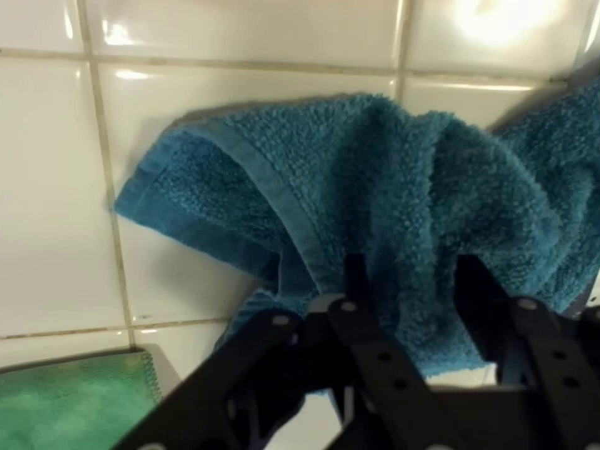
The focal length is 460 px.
The green cloth at 47,407 sits 201 mm from the camera.
The crumpled blue towel at 479,181 sits 155 mm from the camera.
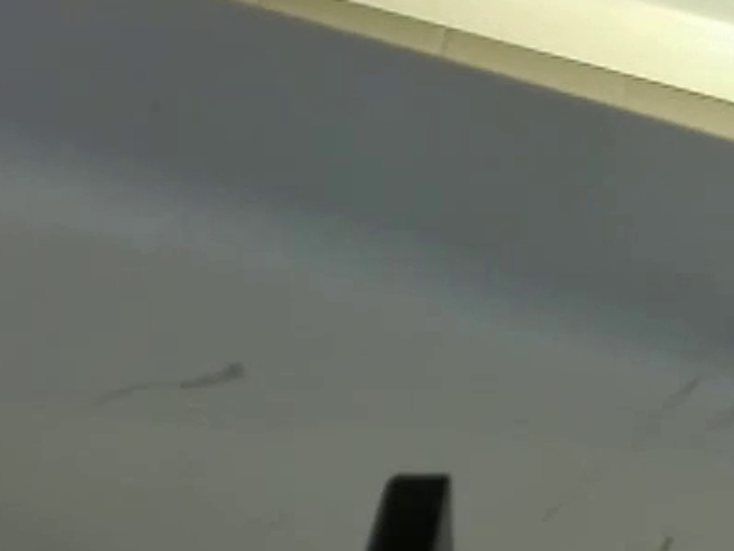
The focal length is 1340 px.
Pixel 383,10 sits 786 mm from the camera.
The hood at 28,275 sits 211 mm from the camera.
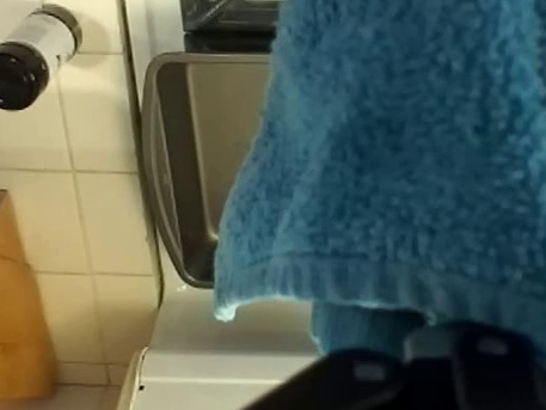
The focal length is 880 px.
The fuzzy blue terry towel at 458,66 sits 134 mm from the camera.
Pixel 228,187 sits 766 mm from the camera.
